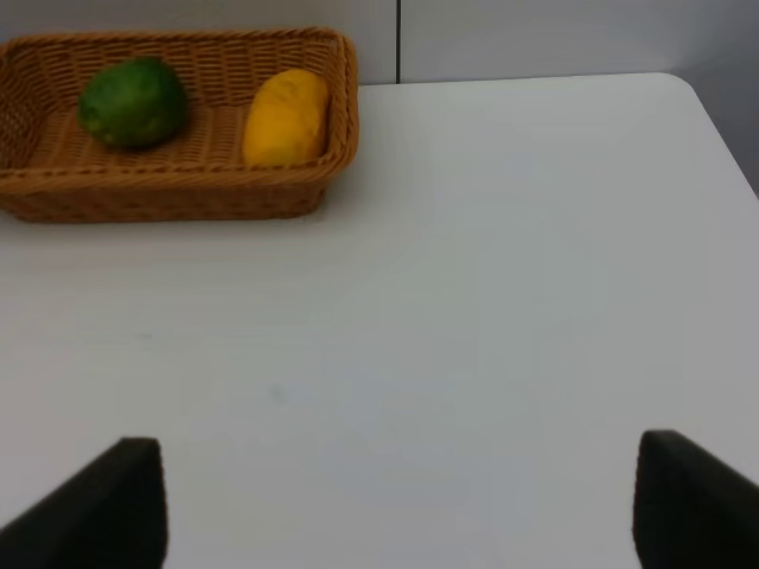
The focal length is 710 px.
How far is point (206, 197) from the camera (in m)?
0.504
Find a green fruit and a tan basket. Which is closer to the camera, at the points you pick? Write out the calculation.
Green fruit: pixel (133, 103), depth ≈ 54.5 cm
Tan basket: pixel (59, 177), depth ≈ 47.8 cm
Compare the depths: 47.8 < 54.5
Answer: tan basket
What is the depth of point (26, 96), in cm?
58.9
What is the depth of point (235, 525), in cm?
37.3
